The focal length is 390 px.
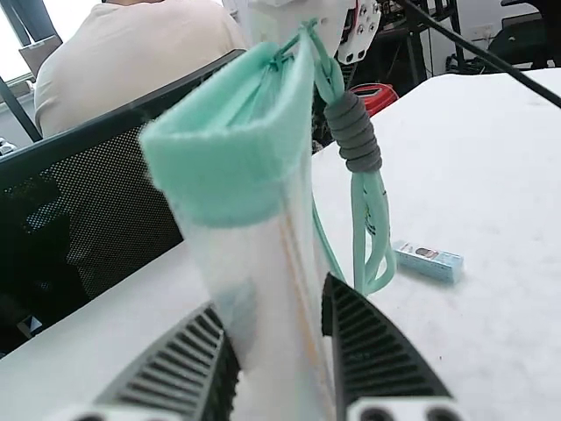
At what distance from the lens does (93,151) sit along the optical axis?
1.967 ft

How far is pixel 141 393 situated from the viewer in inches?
3.35

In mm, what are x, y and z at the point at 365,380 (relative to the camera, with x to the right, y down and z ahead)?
(18, 38, 87)

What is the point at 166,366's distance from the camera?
9.2cm

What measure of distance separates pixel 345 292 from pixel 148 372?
0.059 metres

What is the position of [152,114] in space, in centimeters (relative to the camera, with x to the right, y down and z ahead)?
(-20.1, -14.6, 62.5)

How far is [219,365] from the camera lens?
0.096 m

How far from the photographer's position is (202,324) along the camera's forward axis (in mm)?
105

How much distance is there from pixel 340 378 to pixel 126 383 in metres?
0.047

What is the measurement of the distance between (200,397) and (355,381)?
3.4 centimetres

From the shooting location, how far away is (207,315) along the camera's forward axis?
0.109 m

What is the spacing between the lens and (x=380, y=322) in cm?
10.4

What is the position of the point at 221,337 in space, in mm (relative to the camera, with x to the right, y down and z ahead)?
(-15, 33, 102)

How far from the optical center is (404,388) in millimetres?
83

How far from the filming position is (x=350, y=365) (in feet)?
0.299
